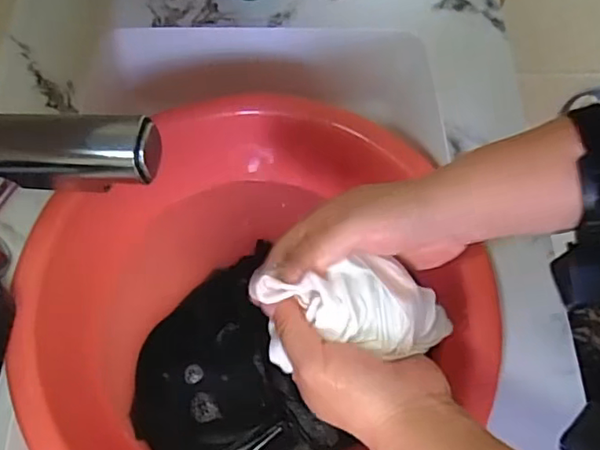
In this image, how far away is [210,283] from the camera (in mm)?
525

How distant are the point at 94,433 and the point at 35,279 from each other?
0.133 meters

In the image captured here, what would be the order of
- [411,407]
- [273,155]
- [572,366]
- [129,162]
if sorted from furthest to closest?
[273,155], [572,366], [411,407], [129,162]

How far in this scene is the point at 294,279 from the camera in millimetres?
355

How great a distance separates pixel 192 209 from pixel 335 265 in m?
0.236

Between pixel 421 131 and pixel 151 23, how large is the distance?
1.050 ft

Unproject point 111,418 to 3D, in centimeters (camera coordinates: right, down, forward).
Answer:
(-15.4, 15.7, 46.8)

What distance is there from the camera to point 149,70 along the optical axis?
0.589 meters

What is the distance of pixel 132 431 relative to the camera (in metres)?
0.469

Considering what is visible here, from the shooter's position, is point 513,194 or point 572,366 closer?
point 513,194

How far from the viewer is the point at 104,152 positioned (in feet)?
0.828

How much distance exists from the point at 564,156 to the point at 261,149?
0.280m

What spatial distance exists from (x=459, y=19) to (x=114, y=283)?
0.420 metres

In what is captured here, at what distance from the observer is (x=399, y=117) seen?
0.645 meters

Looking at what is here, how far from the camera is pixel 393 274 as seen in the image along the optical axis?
36.5 cm

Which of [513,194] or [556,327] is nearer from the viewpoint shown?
[513,194]

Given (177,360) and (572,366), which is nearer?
(572,366)

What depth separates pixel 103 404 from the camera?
47.0cm

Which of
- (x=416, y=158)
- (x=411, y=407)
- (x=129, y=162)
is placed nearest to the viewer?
(x=129, y=162)

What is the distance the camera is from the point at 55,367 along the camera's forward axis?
1.517 ft

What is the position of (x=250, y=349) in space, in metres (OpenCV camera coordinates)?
(-0.044, 0.107, 0.501)

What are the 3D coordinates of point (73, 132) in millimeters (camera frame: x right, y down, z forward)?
(-107, -44, 259)

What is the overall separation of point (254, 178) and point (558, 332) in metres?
0.289
